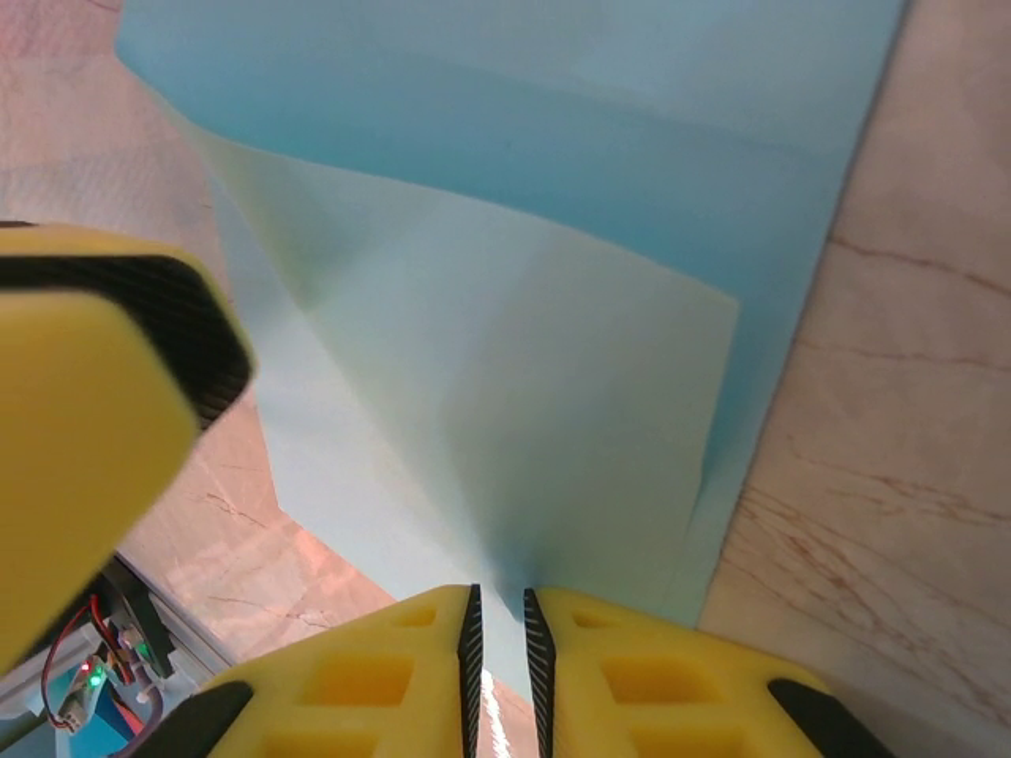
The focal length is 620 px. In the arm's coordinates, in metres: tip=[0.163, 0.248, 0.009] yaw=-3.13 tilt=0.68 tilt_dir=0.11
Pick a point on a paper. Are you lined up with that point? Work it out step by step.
Paper: at (522, 349)
Going straight down, the gripper lands at: (521, 601)
Error right in the image ≈ 0.001 m
Error up in the image ≈ 0.044 m
Image right, in the arm's axes = (cos(yaw), sin(yaw)) = (cos(-3.13), sin(-3.13)) = (-1.000, -0.012)
Image up, in the arm's axes = (-sin(yaw), cos(yaw)) = (0.012, -1.000)
Move = error right × image right + error up × image up = 0.001 × (-1.000, -0.012) + 0.044 × (0.012, -1.000) = (0.000, -0.044) m
Goal = tip + move = (0.163, 0.248) + (0.000, -0.044) = (0.163, 0.204) m
Length of the move = √(0.000² + (-0.044)²) = 0.044 m
Lined up (within 0.02 m)? 0.044 ≥ 0.02, so no
